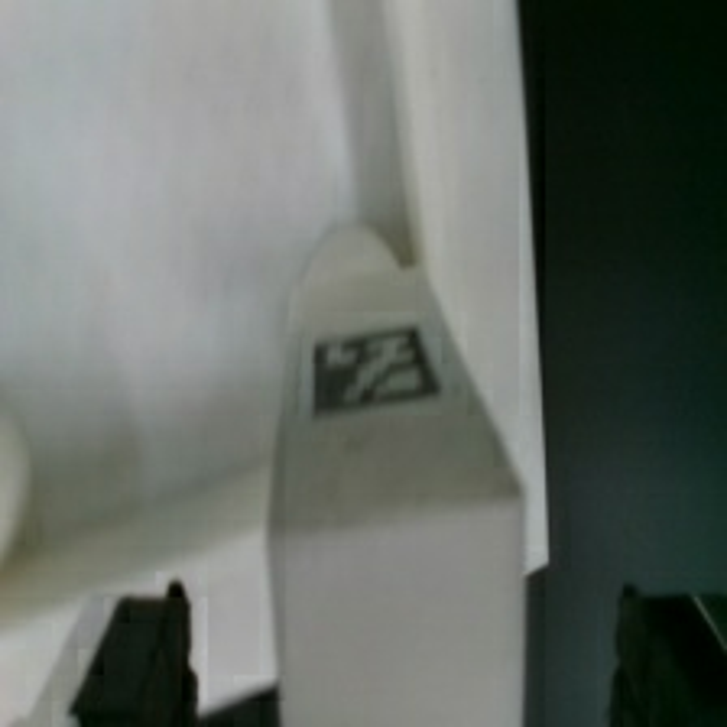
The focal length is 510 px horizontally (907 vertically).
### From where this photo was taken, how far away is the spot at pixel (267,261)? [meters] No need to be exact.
~0.15 m.

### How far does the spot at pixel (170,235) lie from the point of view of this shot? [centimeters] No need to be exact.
~14 cm.

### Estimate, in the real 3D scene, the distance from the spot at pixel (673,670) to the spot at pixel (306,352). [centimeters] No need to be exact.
~7 cm.

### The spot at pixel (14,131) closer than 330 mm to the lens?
Yep.

